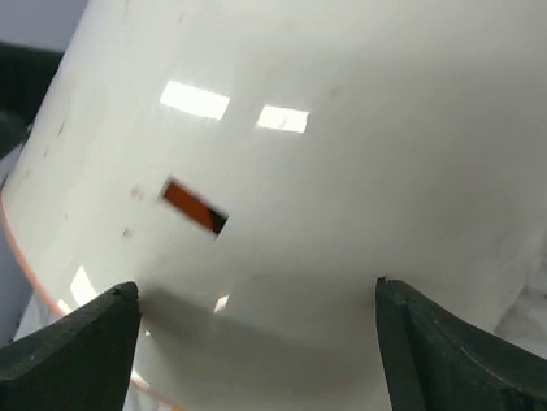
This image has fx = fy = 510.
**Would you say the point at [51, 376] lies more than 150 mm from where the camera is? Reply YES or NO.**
NO.

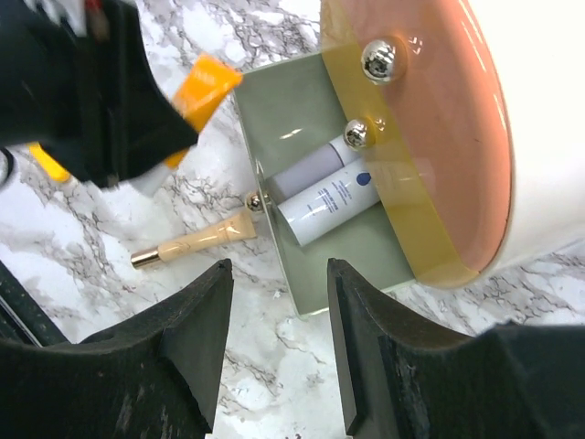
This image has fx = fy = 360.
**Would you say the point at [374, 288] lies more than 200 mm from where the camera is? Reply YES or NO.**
NO.

